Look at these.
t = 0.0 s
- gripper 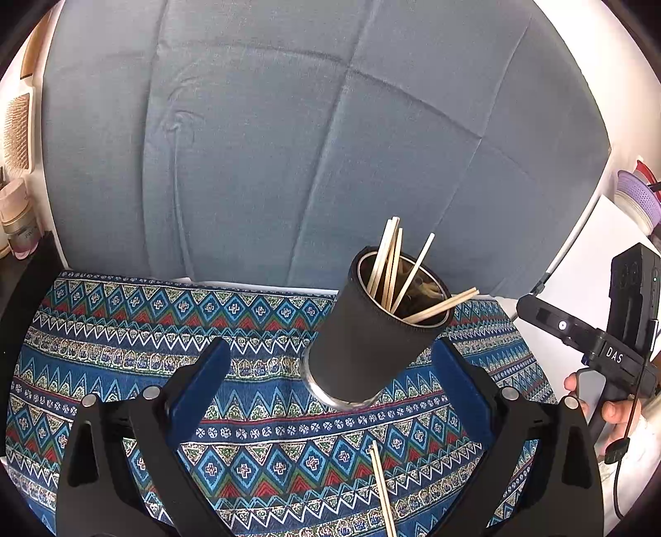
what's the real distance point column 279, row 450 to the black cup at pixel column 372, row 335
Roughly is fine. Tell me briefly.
They're about 159 millimeters apart.
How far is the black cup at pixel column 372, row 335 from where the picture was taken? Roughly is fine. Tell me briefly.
Roughly 201 millimeters from the viewpoint.
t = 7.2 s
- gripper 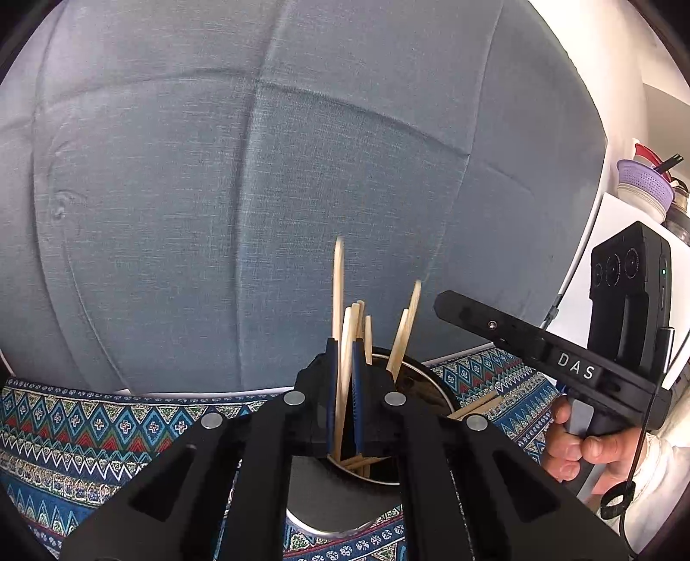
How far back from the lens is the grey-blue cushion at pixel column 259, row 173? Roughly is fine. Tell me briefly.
About 169 millimeters.
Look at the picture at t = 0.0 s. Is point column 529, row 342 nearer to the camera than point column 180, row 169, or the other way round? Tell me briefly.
Point column 180, row 169 is nearer the lens.
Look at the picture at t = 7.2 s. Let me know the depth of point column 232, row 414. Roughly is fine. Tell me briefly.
I'd estimate 257 millimeters.
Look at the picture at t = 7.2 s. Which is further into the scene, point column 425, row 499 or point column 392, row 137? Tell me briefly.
My answer is point column 392, row 137.
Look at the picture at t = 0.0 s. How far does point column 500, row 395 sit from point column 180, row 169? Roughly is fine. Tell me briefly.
About 313 millimeters.
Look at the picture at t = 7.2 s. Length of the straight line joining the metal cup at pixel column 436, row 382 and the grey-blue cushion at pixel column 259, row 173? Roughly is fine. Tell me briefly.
That's roughly 192 millimeters.
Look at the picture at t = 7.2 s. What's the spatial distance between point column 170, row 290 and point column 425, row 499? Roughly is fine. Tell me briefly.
It's about 220 millimeters.
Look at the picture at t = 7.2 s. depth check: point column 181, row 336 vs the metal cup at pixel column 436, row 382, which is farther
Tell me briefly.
Point column 181, row 336 is further away.
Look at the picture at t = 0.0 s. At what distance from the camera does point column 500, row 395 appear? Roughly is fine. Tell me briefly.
Estimated at 63 millimeters.
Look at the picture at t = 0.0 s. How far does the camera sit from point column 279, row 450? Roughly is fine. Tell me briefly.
I'd say 211 millimeters.
